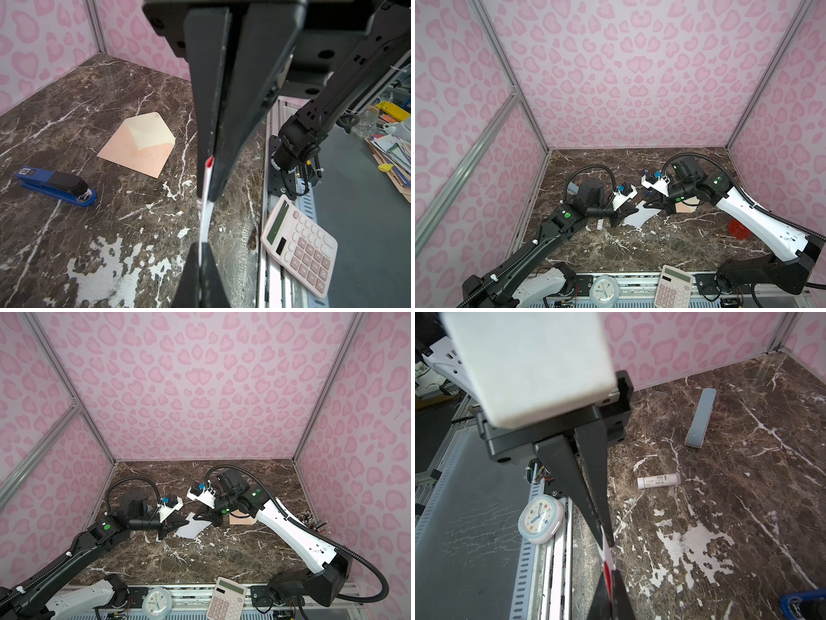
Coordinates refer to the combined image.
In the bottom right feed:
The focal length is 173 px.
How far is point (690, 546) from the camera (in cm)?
34.2
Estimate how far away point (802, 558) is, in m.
0.296
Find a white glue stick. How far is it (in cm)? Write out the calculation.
Location: (659, 480)
Opposite edges: (637, 483), (680, 478)
Apparent span = √((680 - 637)² + (483 - 478)²) = 43 px
Actual span ≈ 9.8 cm
Depth = focal length · actual span / apparent span = 173 · 9.8 / 43 = 39.4 cm
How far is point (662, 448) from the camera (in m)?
0.467
